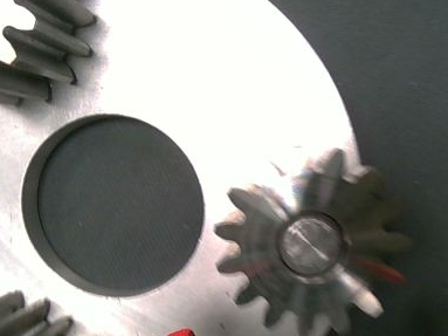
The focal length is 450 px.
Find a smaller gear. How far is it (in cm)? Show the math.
Location: (311, 242)
Edge pixels: (286, 178), (345, 333)
Span in the image = sqrt((345 - 286)^2 + (333 - 178)^2) = 166 px
Physical span ≈ 3.7 cm
Distance from the camera = focal length * physical span / span in the image = 450 * 3.7 / 166 = 10.0 cm
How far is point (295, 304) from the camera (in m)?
0.098
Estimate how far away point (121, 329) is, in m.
0.125
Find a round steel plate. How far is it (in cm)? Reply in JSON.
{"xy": [259, 90], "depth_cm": 11.5}
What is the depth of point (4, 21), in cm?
8.9
